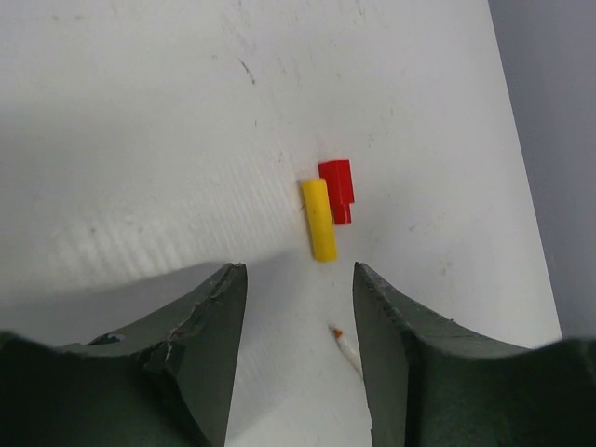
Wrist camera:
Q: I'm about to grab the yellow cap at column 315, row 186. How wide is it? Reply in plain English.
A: Approximately 0.4 inches.
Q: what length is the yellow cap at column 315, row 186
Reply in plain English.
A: 1.6 inches or so.
